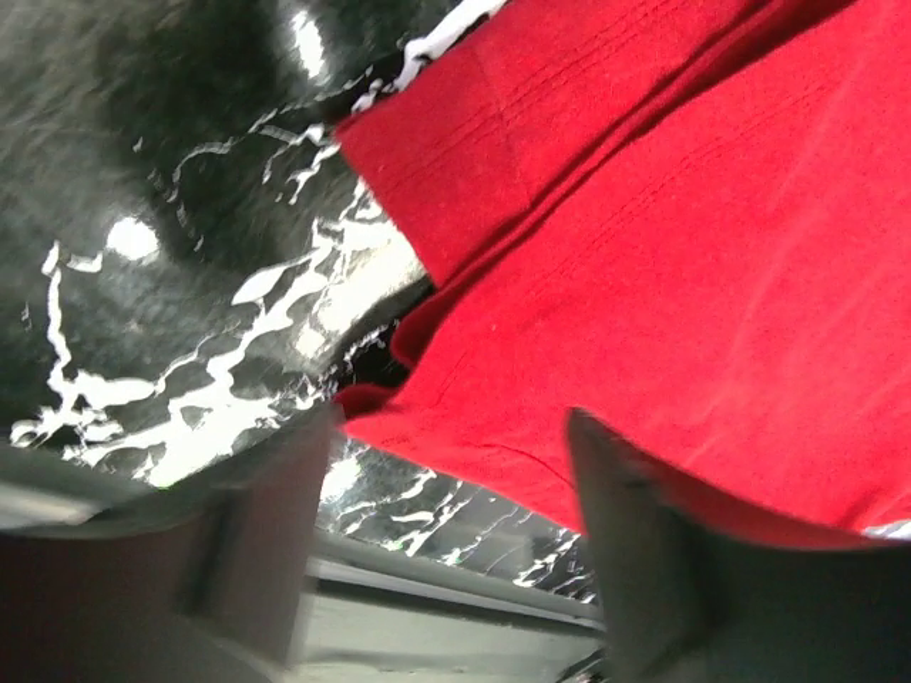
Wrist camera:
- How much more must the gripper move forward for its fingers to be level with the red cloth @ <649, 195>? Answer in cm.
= 7.2
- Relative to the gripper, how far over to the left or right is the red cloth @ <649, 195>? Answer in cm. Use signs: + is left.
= -6.4
